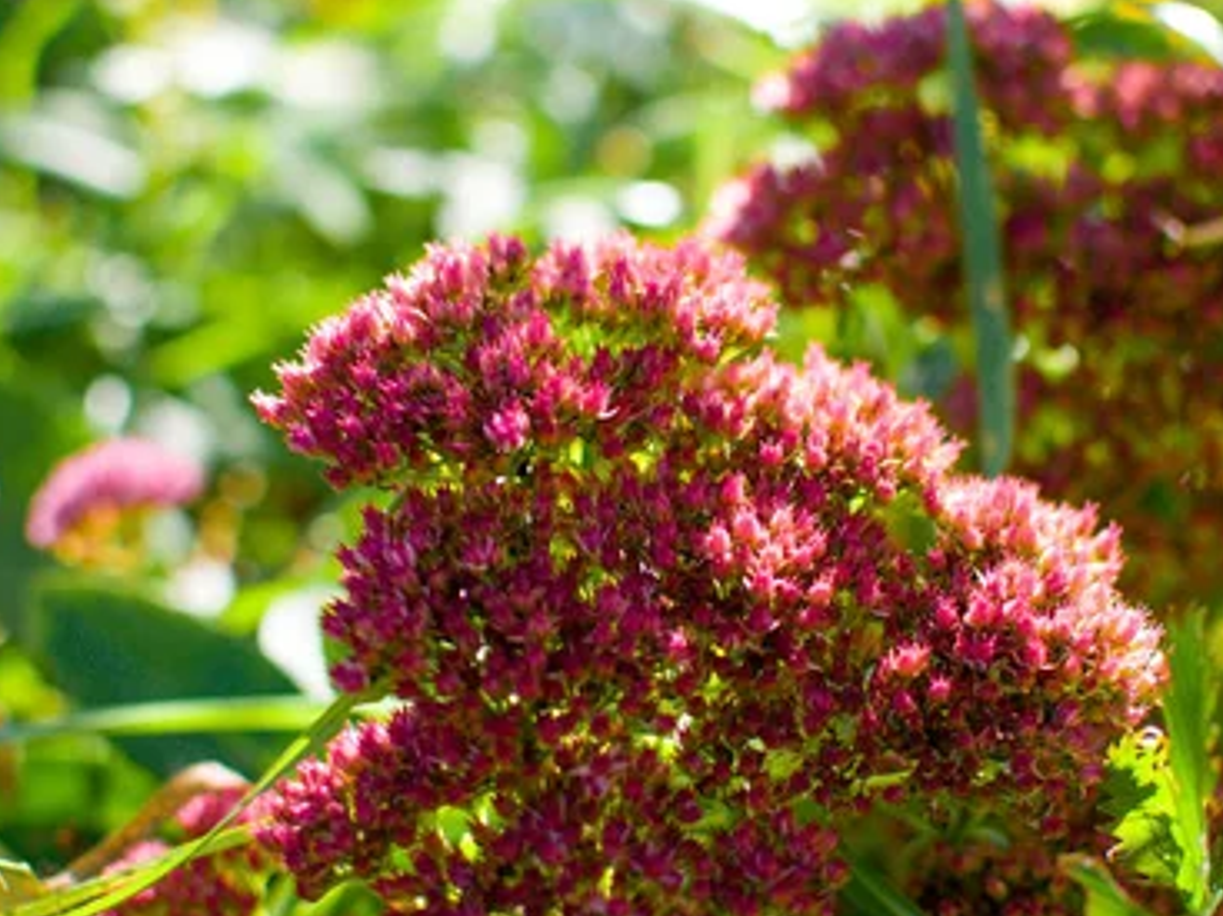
The sunlit leaf at <154, 667> and the pink flower cluster at <658, 661>: which is further from the camera? Answer: the sunlit leaf
